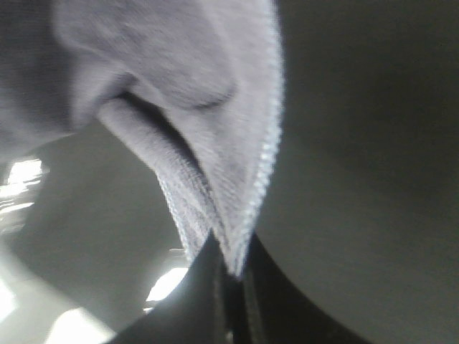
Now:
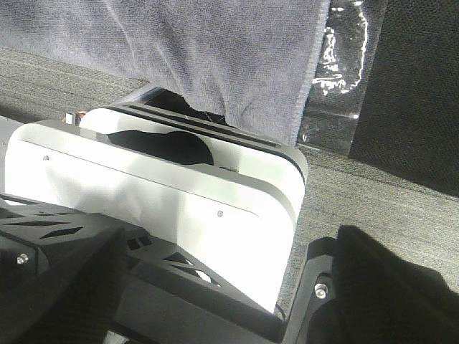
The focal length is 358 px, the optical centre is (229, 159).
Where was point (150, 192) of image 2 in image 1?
out of view
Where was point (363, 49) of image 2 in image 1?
out of view
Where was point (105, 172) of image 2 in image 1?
out of view
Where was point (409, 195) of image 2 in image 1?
out of view
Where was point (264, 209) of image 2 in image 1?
out of view
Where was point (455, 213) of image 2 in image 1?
out of view
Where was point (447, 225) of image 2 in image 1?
out of view
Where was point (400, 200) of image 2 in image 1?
out of view
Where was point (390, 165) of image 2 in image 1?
out of view
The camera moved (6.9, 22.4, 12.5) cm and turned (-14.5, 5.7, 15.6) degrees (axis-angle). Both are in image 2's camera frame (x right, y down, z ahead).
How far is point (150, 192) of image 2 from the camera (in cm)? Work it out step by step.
Match in image 1: out of view, so can't triangulate
Depth by eye ~ 52.1 cm
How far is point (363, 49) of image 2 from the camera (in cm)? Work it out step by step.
Match in image 1: out of view, so can't triangulate
Depth by eye ~ 22.9 cm
